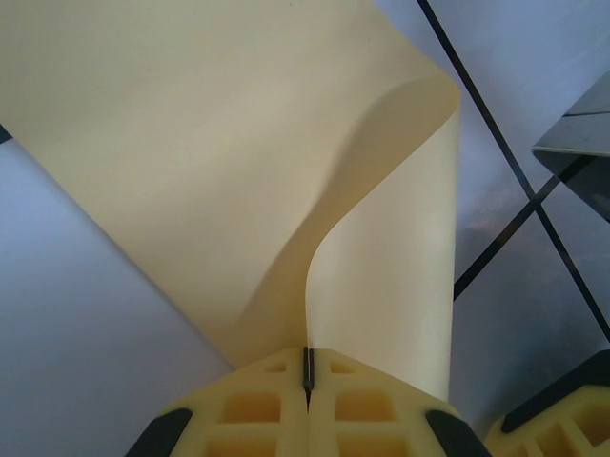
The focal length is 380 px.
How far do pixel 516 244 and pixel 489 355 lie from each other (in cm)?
3.9

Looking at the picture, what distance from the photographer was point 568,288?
13.8cm

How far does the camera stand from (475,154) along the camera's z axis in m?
0.124

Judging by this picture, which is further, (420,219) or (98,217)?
(420,219)

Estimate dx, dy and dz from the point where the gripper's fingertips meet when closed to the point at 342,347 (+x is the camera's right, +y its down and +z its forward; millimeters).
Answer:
(9, -4, 4)

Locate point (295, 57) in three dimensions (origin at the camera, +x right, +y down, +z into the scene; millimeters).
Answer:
(-2, -47, 101)

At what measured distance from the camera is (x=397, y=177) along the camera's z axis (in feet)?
0.347

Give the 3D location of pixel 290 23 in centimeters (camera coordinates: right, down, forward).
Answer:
(-0.3, -5.6, 10.1)

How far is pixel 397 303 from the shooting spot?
102 millimetres

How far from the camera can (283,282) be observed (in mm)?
94

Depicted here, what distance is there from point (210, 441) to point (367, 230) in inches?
2.49

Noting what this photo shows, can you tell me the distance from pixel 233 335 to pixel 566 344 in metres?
0.123

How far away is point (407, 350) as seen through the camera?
0.102m

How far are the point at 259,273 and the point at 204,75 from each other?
50 millimetres

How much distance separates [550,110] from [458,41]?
0.155 feet

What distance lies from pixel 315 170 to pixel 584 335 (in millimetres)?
124

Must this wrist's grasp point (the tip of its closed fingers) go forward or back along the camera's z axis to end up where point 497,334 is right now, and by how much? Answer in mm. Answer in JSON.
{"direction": "forward", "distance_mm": 29}

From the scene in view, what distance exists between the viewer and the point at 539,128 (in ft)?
0.449

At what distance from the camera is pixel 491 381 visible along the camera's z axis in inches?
4.77

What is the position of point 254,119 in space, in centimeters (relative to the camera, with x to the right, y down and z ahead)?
(-1.2, -2.8, 9.5)

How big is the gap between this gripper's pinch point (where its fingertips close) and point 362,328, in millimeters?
17

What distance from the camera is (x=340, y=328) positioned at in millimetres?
98

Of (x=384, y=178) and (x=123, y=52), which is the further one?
(x=384, y=178)

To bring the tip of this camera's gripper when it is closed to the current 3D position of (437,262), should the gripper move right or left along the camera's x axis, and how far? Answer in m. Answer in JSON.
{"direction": "right", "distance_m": 0.037}
